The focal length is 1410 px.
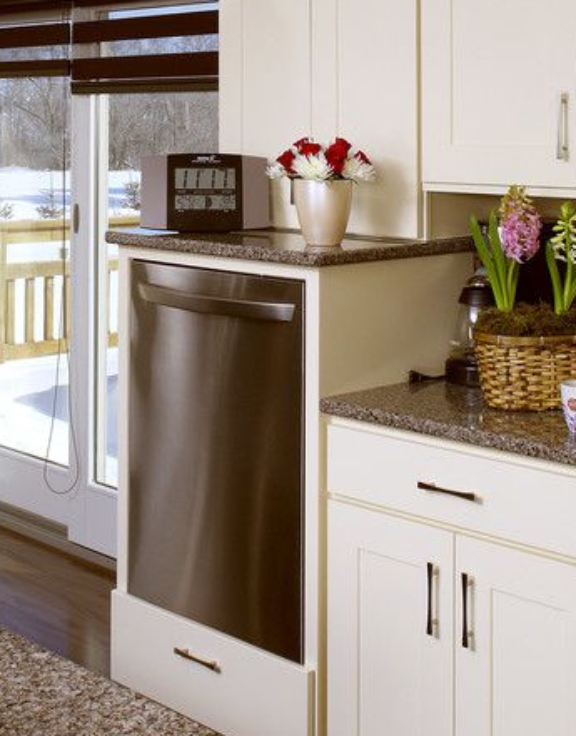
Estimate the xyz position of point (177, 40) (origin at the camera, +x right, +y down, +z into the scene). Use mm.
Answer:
(-341, -1010, 4387)

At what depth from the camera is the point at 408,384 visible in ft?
10.4

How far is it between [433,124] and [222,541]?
106cm

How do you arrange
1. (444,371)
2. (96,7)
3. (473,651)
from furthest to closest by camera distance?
(96,7) → (444,371) → (473,651)

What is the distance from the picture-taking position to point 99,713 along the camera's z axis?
59.2 inches

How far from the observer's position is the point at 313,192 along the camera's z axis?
3.18m

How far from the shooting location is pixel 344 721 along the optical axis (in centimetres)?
301

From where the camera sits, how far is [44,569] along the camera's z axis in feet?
15.8

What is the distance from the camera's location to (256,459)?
124 inches

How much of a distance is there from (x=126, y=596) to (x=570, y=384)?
56.5 inches

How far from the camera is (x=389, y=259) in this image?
3.12m

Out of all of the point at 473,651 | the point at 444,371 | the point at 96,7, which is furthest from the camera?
the point at 96,7

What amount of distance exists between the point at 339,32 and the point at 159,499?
1.20 metres

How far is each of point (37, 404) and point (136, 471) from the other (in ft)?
5.96

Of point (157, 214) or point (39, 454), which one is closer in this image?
point (157, 214)

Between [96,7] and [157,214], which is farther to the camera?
[96,7]

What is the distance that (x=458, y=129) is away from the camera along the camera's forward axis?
10.2 ft

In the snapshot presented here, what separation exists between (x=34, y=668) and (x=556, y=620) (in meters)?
1.23

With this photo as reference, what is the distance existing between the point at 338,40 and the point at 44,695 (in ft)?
7.07

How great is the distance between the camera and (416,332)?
323 centimetres

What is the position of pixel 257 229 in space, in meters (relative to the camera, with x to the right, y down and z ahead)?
(-0.08, -0.35, 3.56)

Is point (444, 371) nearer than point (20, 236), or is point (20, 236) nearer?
point (444, 371)

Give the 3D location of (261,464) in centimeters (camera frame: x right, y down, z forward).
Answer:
(-6, 22, 313)
